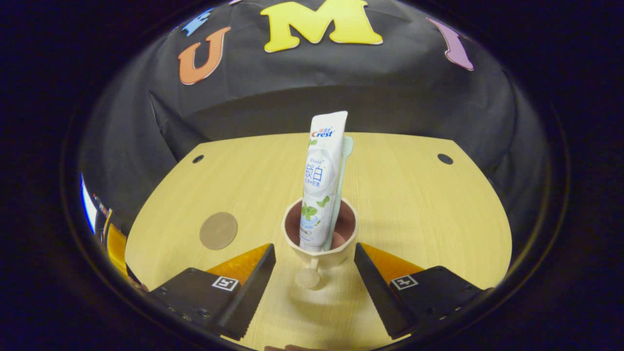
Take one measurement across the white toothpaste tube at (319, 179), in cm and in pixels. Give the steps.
True span ≈ 2.6 cm
Endpoints: (304, 178), (337, 182)
Apparent span = √((337 - 304)² + (182 - 178)²) = 33 px
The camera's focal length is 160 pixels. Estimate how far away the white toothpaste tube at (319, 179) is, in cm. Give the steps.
Distance = focal length · true span / apparent span = 160 · 2.6 / 33 = 12.6 cm
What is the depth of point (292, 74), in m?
0.343
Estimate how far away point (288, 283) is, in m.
0.168
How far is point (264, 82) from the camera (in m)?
0.365
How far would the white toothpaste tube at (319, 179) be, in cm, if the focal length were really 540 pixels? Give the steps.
Distance = focal length · true span / apparent span = 540 · 2.6 / 33 = 42.5 cm
